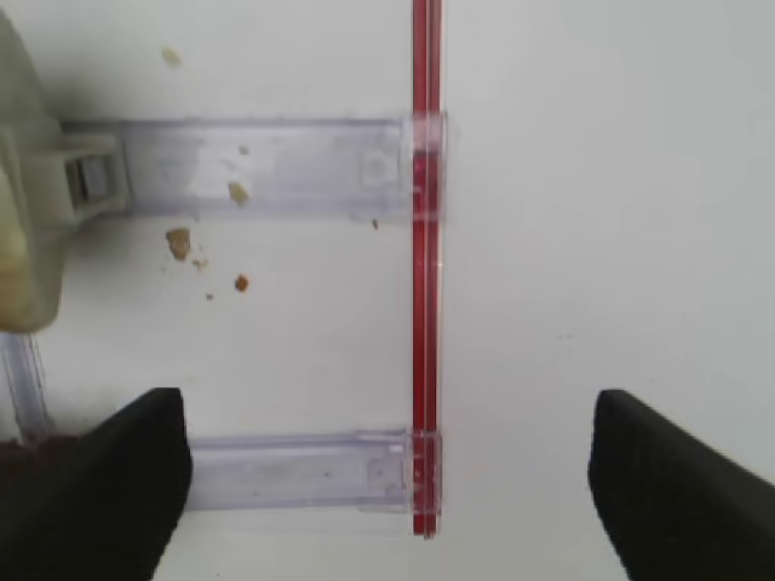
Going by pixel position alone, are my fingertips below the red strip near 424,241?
Yes.

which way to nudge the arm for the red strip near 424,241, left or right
Confirmed: right.

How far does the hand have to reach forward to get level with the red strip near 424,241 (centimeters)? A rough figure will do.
Estimated 12 centimeters.

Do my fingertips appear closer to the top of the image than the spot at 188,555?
Yes.

